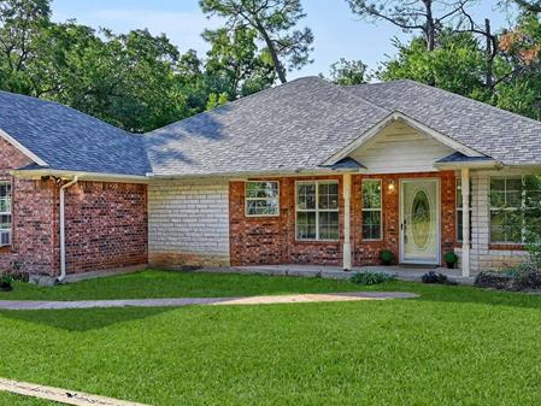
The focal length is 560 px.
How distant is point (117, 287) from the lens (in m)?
12.5

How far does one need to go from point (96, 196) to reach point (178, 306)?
5620 mm

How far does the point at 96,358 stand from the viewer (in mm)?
6677

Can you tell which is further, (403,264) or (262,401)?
(403,264)

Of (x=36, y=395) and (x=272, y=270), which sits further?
(x=272, y=270)

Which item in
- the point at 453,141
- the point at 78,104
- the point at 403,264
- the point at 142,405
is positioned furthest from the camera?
the point at 78,104

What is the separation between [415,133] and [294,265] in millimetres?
4564

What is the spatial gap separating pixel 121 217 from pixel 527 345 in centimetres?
1102

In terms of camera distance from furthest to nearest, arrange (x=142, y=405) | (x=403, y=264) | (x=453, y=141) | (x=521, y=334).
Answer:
(x=403, y=264) > (x=453, y=141) > (x=521, y=334) > (x=142, y=405)

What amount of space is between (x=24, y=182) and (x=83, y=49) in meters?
15.8

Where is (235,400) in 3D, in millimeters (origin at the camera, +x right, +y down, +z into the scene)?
(-316, 1815, 5152)

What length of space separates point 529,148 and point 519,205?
1.31 meters

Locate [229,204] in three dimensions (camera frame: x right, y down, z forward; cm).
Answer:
(-107, 5, 1497)

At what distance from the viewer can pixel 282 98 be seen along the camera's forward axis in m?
18.6

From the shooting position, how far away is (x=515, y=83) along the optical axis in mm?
28078

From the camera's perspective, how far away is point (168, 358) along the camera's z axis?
6608 mm

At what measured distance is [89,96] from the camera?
87.3ft

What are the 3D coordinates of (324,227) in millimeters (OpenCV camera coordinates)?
(1437, 647, 14814)

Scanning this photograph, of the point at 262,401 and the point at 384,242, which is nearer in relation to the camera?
the point at 262,401

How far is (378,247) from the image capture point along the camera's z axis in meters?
14.7

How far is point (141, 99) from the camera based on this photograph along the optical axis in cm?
2673

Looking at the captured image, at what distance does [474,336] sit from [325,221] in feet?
25.0

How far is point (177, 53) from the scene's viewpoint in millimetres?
32661
